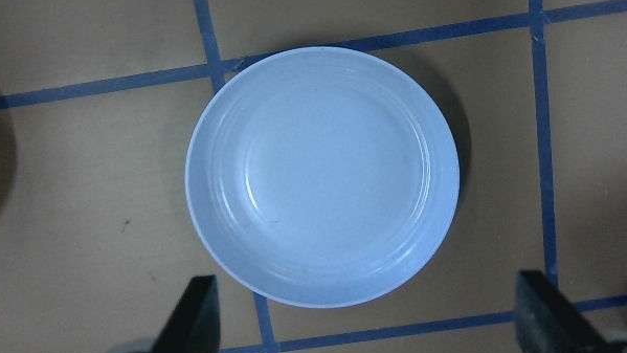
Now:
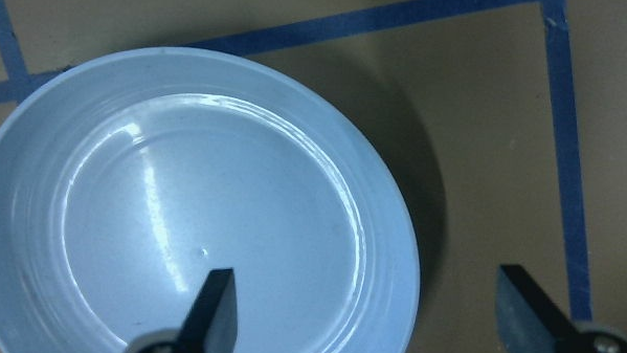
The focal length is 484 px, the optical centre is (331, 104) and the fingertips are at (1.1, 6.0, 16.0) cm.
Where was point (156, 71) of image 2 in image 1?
[308, 61]
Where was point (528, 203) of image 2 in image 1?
[519, 145]
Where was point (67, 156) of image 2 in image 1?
[245, 113]
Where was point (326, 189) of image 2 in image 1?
[401, 134]
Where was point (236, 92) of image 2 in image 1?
[354, 73]
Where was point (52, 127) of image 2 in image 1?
[239, 95]
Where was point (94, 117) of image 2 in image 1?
[264, 88]
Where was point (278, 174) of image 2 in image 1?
[374, 124]
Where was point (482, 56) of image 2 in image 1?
[495, 57]
